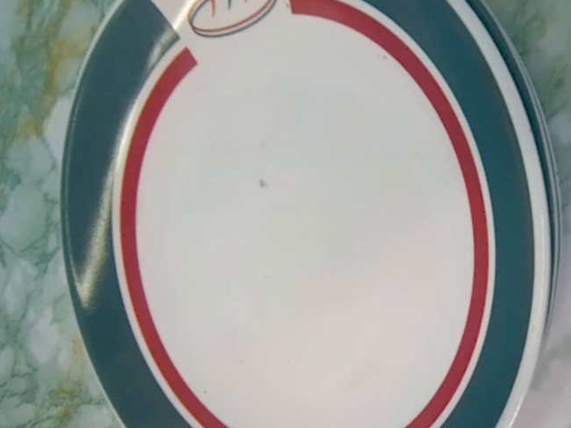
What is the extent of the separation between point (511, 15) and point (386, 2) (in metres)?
0.038

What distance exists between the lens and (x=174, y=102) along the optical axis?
232mm

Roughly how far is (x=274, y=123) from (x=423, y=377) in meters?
0.092

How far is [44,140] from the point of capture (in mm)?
315

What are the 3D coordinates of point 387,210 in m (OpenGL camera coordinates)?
(0.032, 0.002, -0.190)

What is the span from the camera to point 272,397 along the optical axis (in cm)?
21.5

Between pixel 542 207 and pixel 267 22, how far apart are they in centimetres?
10.7

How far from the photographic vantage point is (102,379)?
245 millimetres

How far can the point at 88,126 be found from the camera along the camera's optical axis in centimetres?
24.7

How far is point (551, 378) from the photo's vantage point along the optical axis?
0.164 meters

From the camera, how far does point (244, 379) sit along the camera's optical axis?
22.2cm

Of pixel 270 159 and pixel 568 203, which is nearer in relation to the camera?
pixel 568 203

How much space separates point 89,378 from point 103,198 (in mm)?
98

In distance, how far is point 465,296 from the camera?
0.161 m

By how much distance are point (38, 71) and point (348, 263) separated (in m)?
0.174

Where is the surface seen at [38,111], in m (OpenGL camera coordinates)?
(-0.095, 0.037, -0.316)

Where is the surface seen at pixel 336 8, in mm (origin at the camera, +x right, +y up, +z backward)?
(17, 54, -185)

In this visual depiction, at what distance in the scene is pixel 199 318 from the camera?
0.767ft

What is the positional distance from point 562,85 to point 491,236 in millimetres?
49
